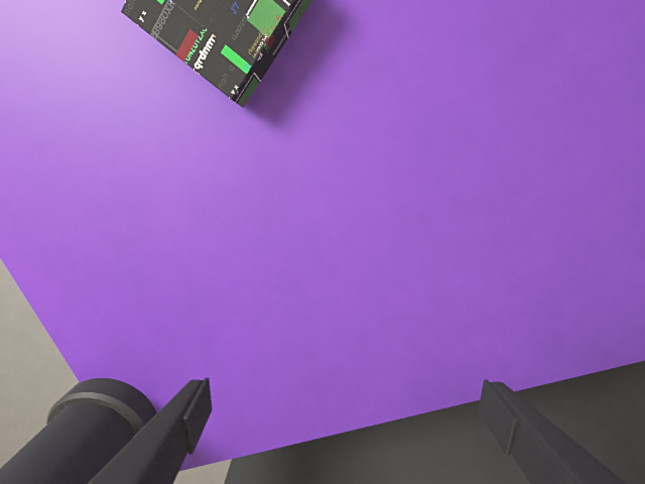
Operator: Who's closer to the camera, the box near <221, 36> or pixel <263, 81>? Format: JSON
Robot: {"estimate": "box near <221, 36>"}
Operator: So how far is the box near <221, 36> from pixel <289, 437>, in cm? No need to be exact. Format: JSON
Robot: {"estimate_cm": 33}
Operator: From this vantage point, how far off is pixel <248, 169>, in cm? No need to be exact. Format: JSON
Robot: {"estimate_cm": 21}
Operator: Give me the range from the camera to pixel <575, 142>. Give it in cm. No need to be exact. Format: JSON
Robot: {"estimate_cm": 20}
